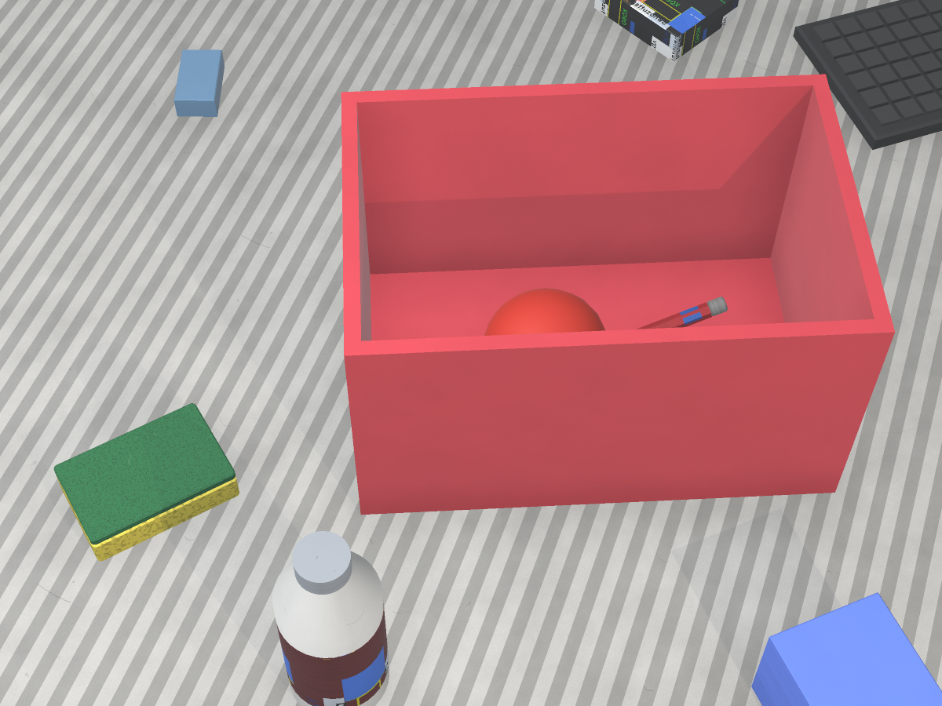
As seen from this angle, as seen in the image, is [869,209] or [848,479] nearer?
[848,479]

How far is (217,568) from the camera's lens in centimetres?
95.6

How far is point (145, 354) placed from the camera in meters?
1.051

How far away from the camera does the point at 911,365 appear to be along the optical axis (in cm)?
104.8

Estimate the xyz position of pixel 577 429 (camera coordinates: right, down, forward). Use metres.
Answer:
(0.062, 0.045, 0.913)

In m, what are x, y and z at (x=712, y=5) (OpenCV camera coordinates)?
(0.188, -0.271, 1.217)

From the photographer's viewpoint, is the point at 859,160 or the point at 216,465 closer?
the point at 216,465

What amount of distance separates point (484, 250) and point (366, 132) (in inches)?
5.57

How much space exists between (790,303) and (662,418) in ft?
0.610

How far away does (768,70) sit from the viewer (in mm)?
1213

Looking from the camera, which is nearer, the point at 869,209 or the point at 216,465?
the point at 216,465

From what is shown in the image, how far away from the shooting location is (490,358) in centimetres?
85.1

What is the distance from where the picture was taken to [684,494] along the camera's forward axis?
0.981m

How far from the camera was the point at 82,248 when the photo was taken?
3.625 ft

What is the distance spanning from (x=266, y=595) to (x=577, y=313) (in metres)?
0.257

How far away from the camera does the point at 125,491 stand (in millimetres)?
956

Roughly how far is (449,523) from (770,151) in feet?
1.038

